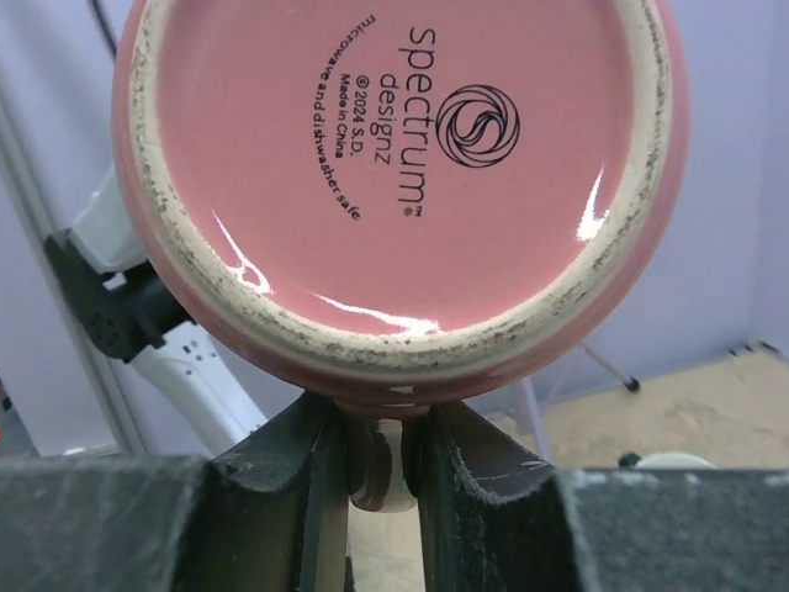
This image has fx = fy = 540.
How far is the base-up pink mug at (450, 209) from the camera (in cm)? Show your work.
Real span ≈ 8.4 cm
Edges: (127, 209), (671, 209)
Span in pixels = 671 - 127 = 544 px
Distance from the camera = focal length * real span / span in pixels = 540 * 8.4 / 544 = 8.3 cm
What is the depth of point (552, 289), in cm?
7.9
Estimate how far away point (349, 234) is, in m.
0.084
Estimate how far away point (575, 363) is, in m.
0.859
